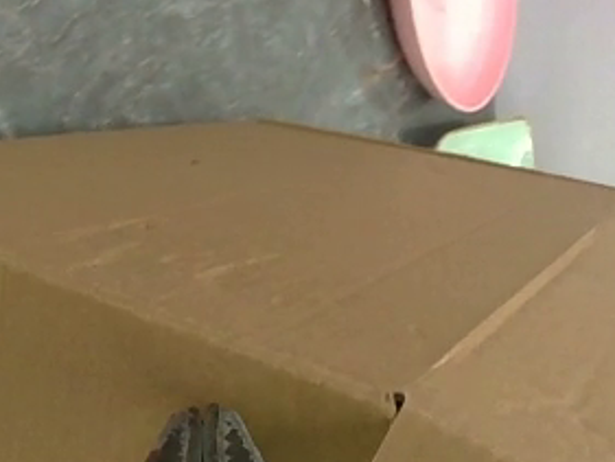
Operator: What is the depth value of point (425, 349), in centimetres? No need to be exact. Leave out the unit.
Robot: 16
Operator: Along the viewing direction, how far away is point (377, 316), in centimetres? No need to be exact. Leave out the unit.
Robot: 17
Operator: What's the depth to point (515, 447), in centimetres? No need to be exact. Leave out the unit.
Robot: 13
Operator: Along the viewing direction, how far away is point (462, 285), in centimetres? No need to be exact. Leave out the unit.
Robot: 20
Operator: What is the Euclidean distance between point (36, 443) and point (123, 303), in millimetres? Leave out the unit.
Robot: 41
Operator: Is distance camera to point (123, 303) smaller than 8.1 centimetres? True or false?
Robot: false
